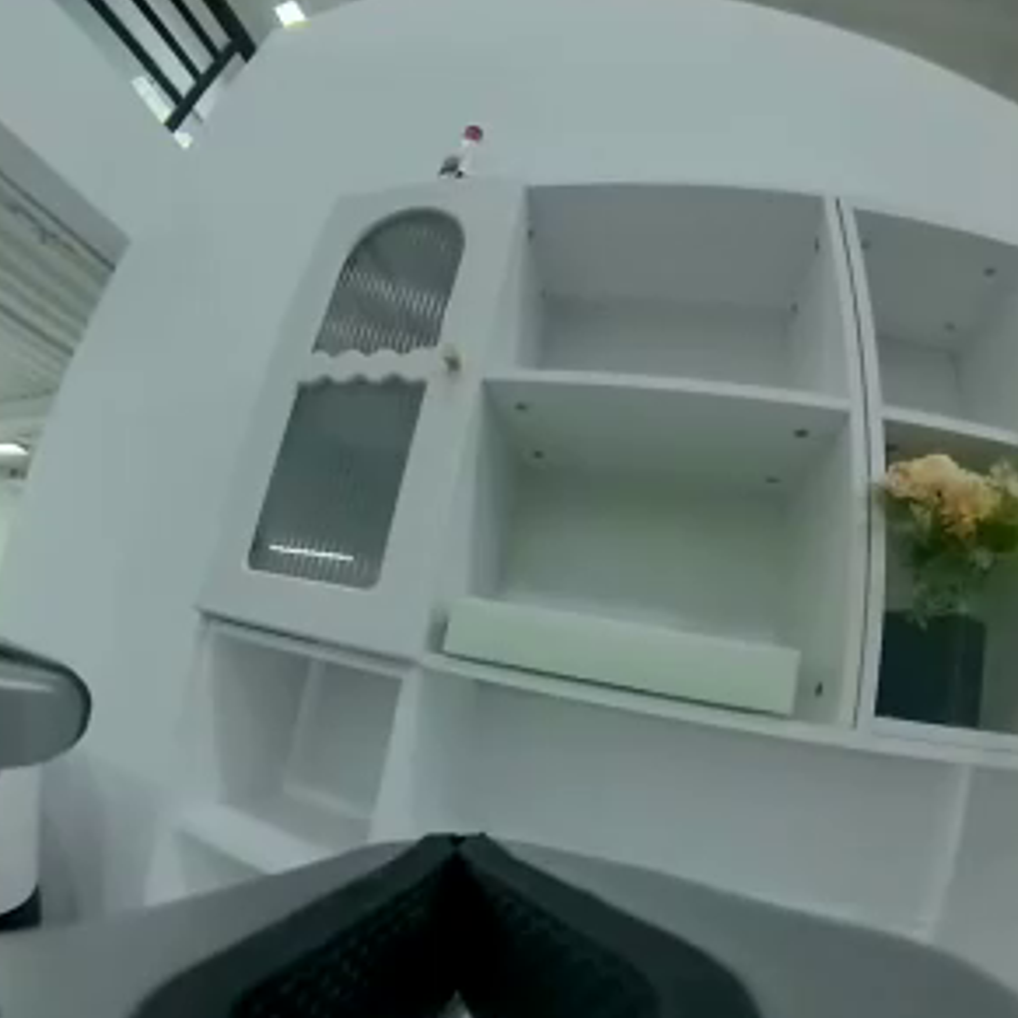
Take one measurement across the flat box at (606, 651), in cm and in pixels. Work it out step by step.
True size: about 31.8 cm
Edge pixels: (448, 622), (795, 686)
Size in the image = sqrt((795 - 448)^2 + (686 - 622)^2) = 353 px
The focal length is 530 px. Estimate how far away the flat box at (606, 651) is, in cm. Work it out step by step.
Distance from the camera = focal length * true size / size in the image = 530 * 31.8 / 353 = 47.7 cm
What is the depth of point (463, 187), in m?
0.63
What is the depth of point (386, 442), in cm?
56.9
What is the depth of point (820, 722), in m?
0.43
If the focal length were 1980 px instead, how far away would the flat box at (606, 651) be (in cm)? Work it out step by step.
Distance from the camera = focal length * true size / size in the image = 1980 * 31.8 / 353 = 178.4 cm
